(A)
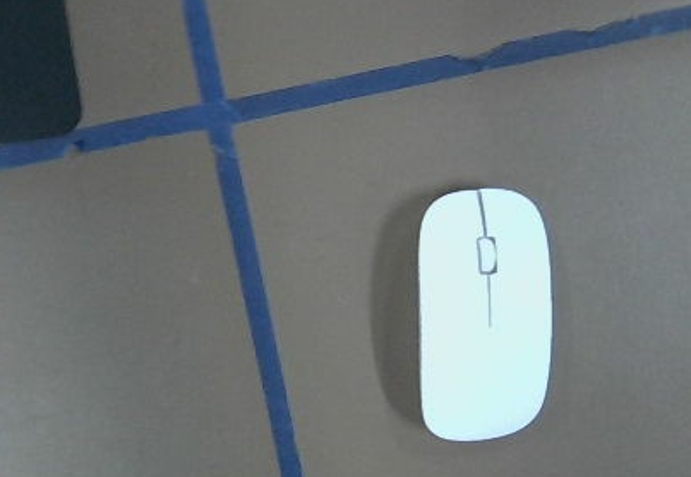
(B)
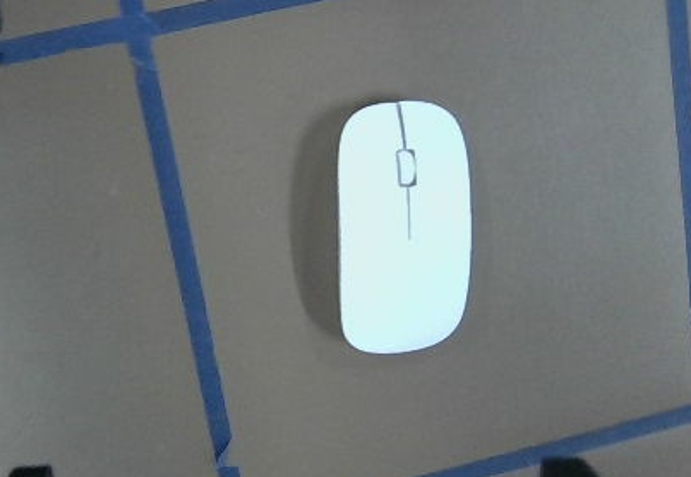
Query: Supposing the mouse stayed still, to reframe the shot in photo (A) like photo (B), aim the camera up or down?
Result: down
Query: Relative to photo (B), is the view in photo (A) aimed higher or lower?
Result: higher
